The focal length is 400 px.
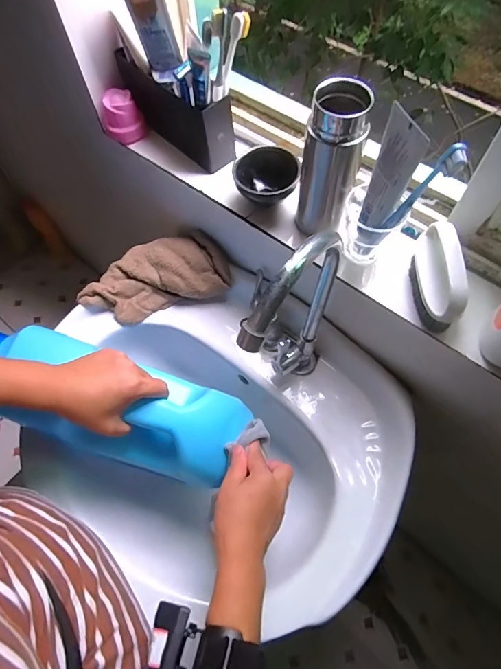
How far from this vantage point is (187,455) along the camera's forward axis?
1.579 ft

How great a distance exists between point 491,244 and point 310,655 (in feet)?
3.951

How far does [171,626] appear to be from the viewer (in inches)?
13.86

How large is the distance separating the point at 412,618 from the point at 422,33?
235.6cm

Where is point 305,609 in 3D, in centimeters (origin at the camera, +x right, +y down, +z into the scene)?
(6.4, 31.7, 46.5)

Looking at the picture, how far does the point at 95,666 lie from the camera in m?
0.346

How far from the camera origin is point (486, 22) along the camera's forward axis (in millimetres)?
1796

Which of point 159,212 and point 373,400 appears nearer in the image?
point 373,400

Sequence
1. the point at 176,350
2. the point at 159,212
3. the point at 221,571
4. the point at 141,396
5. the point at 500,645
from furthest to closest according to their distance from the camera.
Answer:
1. the point at 159,212
2. the point at 500,645
3. the point at 176,350
4. the point at 141,396
5. the point at 221,571

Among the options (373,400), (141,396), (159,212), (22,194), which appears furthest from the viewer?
(159,212)

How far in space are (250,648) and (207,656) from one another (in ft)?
0.118

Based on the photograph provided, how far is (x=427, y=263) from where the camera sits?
0.476m

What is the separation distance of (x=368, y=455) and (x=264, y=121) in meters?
0.520

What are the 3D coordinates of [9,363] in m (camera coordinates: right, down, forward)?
(-0.235, 0.028, 0.394)

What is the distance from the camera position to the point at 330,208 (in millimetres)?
490

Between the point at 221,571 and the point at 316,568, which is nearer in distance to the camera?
the point at 221,571

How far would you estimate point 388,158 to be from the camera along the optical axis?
385 mm

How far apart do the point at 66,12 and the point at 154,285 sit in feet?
1.191

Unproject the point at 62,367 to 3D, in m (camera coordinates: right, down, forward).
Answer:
(-0.199, 0.035, 0.427)

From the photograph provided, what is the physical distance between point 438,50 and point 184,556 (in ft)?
7.829

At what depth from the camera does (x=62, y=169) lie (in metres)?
1.414

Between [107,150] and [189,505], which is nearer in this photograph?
[189,505]

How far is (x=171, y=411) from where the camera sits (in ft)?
1.543
